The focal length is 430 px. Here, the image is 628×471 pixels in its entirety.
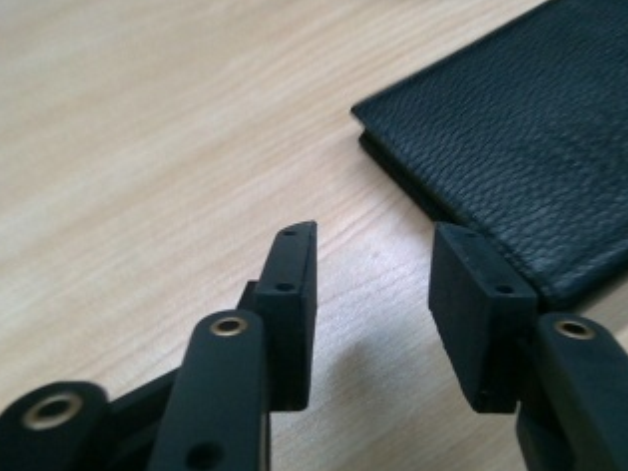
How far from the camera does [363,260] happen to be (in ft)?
0.444

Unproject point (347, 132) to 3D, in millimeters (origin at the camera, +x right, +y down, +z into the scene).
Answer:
(13, -40, 168)

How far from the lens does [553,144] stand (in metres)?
0.134

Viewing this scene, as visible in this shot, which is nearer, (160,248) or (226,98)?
(160,248)

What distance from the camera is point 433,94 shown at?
0.514 ft

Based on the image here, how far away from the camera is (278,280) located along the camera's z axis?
0.077 m

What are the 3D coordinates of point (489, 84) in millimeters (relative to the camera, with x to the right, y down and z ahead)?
(64, -55, 154)

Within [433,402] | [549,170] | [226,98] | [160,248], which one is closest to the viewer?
[433,402]

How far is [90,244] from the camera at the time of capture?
161 mm

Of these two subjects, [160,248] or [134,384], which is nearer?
[134,384]

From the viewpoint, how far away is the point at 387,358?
117 mm

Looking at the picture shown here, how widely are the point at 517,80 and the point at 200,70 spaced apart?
0.466 ft

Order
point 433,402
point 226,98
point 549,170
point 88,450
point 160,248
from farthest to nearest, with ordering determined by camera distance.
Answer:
point 226,98
point 160,248
point 549,170
point 433,402
point 88,450

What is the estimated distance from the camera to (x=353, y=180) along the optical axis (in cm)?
15.4

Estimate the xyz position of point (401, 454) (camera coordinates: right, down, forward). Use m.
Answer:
(0.021, 0.053, 0.104)

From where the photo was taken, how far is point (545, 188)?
12.6 centimetres

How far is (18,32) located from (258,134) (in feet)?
0.649

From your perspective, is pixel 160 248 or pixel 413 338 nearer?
pixel 413 338

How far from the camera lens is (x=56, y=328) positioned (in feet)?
0.472

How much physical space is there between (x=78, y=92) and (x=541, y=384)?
0.235 metres

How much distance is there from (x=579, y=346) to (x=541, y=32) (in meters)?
0.149

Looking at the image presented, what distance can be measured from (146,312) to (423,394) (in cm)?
8.9

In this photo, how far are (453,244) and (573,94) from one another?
0.097 meters
